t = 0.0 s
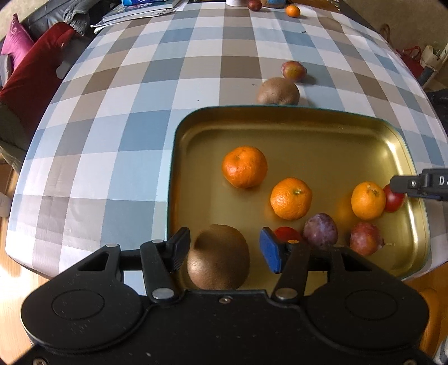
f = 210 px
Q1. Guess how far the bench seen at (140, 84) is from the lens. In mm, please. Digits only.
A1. 294

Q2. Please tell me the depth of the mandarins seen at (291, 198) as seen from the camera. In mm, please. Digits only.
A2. 189

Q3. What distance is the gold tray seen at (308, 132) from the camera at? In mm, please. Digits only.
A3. 250

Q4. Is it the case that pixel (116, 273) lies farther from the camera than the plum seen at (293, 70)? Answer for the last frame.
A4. no

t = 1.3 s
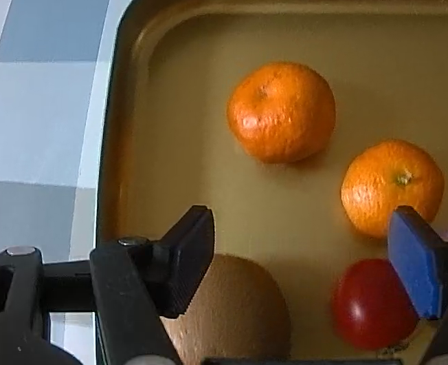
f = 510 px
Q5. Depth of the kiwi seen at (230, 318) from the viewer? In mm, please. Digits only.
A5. 176

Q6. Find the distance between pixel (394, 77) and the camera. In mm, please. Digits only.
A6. 233

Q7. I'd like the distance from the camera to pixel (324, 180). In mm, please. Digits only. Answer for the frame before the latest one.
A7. 228

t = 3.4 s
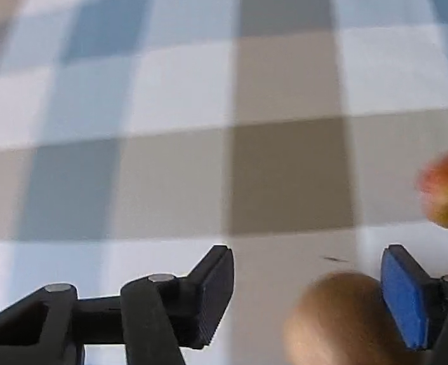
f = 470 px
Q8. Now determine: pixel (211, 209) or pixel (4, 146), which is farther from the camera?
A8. pixel (4, 146)

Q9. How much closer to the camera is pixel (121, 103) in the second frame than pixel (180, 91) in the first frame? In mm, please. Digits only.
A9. 55

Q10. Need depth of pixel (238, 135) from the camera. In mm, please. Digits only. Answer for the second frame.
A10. 210

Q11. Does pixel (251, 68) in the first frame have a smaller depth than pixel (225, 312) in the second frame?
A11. no

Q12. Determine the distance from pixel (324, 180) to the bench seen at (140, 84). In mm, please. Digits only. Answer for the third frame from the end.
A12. 307

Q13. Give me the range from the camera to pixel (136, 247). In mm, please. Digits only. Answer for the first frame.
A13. 202

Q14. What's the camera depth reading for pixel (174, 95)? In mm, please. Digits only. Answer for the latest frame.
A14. 281

